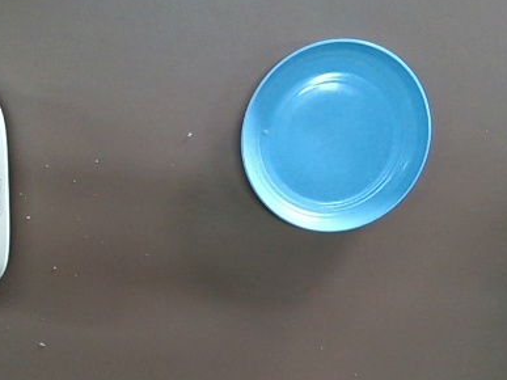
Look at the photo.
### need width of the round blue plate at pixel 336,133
I'd say 19.5 centimetres.

